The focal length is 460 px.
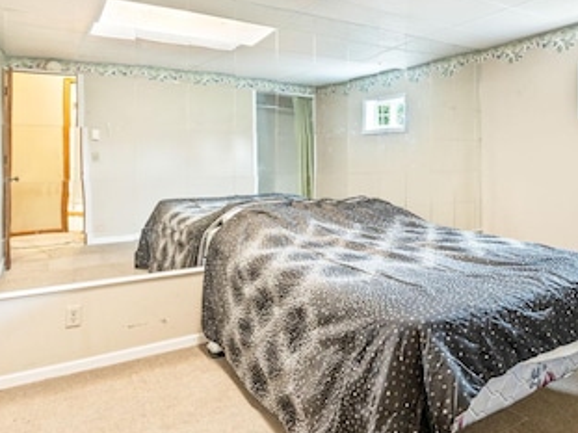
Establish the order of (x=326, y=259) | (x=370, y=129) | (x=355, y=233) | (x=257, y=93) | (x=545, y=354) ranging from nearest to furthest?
1. (x=545, y=354)
2. (x=326, y=259)
3. (x=355, y=233)
4. (x=257, y=93)
5. (x=370, y=129)

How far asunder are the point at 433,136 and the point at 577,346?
2.72 m

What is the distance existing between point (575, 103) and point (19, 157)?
12.4 feet

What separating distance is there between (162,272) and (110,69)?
4.37 ft

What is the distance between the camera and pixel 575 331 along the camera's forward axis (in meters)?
1.71

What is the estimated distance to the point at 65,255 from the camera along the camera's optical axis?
3.09m

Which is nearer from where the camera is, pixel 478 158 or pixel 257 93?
pixel 257 93

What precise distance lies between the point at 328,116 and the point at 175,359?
6.69ft

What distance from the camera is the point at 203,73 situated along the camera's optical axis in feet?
10.6

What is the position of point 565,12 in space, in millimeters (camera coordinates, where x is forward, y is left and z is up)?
(2803, -1956, 1444)

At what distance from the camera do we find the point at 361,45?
142 inches

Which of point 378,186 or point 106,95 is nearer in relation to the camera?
point 106,95

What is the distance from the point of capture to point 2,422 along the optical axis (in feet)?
7.86

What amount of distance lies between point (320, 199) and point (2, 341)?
1898mm

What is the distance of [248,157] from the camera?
338 centimetres

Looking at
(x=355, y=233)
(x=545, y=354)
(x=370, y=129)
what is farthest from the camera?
(x=370, y=129)

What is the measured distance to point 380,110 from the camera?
13.8ft

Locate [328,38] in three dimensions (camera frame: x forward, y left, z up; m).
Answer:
(3.43, -0.32, 1.38)

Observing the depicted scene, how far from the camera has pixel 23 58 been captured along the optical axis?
3.11 meters

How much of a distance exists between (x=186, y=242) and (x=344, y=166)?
1400mm

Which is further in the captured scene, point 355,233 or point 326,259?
point 355,233

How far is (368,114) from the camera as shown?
4.11m

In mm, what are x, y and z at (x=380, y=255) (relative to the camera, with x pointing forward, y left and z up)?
(2283, -472, -185)
